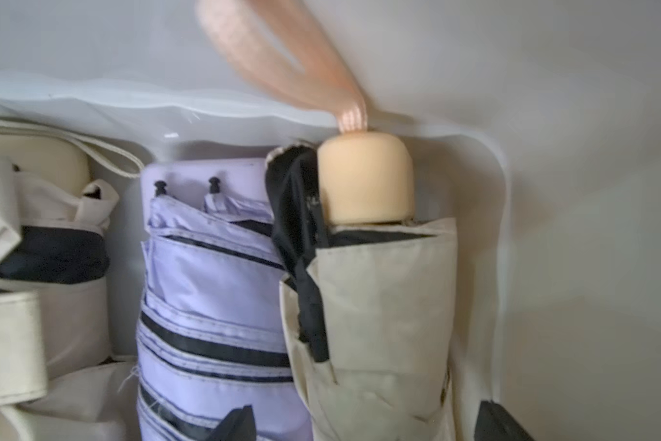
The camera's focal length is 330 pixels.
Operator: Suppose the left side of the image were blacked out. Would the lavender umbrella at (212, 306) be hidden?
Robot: yes
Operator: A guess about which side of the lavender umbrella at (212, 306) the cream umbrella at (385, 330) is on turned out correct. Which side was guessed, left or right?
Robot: right
